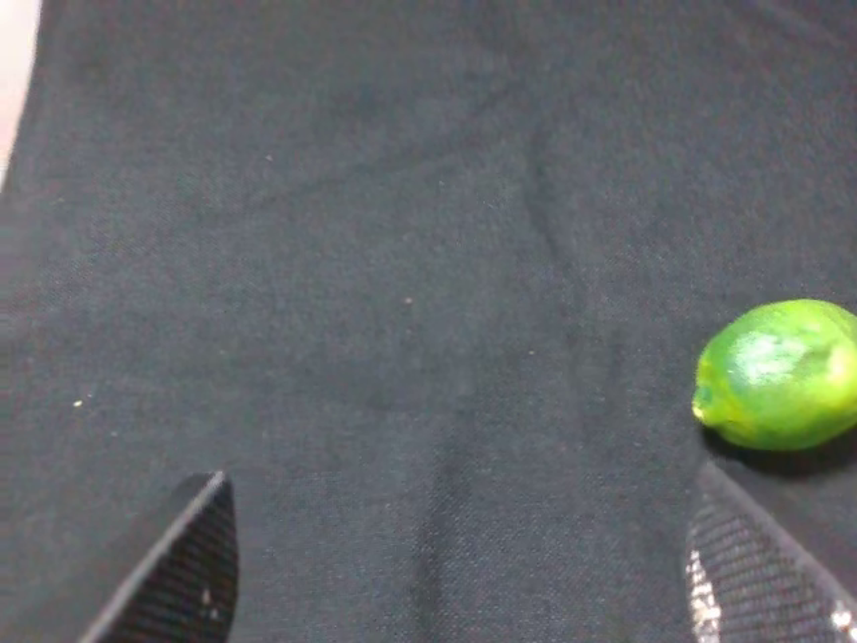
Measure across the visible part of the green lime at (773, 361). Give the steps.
True size ≈ 6.4 cm
Edge pixels: (773, 303), (773, 450)
Size in the image = 450 − 303 = 147 px
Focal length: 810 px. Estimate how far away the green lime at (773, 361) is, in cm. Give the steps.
Distance = focal length × true size ÷ size in the image = 810 × 6.4 ÷ 147 = 35.3 cm
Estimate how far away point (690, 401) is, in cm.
39.5
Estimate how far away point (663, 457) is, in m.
0.379
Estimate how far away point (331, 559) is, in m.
0.357
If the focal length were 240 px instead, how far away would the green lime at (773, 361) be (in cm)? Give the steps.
Distance = focal length × true size ÷ size in the image = 240 × 6.4 ÷ 147 = 10.4 cm
